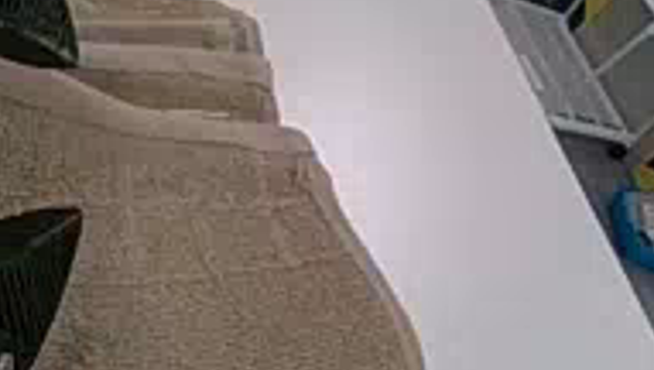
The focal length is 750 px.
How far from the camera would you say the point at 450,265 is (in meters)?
0.377

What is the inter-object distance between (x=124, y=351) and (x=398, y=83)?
0.264m

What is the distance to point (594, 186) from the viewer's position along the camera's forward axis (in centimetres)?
210.5

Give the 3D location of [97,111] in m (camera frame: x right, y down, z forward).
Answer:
(-0.082, -0.027, 0.266)

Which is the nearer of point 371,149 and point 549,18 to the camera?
point 371,149

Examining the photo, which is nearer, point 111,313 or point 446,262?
point 111,313

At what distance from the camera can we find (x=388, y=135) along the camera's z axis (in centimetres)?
41.4

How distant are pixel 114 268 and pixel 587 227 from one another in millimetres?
311

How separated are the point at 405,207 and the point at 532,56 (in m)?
1.973

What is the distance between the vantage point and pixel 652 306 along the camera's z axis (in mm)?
1935

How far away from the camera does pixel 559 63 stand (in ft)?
7.494

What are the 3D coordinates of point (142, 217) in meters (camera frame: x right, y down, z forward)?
(-0.065, 0.011, 0.263)

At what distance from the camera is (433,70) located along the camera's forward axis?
47.8 centimetres

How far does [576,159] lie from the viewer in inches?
85.00

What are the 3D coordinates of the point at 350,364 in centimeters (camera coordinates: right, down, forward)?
(0.8, 6.2, 26.1)

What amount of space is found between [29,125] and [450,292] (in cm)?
20.9

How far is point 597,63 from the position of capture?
241.0cm

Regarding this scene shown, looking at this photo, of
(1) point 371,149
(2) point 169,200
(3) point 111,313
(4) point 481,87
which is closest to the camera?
(3) point 111,313

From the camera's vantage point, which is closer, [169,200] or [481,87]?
[169,200]

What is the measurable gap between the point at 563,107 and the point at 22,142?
80.40 inches

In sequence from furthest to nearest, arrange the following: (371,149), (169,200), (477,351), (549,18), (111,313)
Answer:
1. (549,18)
2. (371,149)
3. (477,351)
4. (169,200)
5. (111,313)

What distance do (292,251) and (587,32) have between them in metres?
2.395

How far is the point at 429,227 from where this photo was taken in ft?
1.266
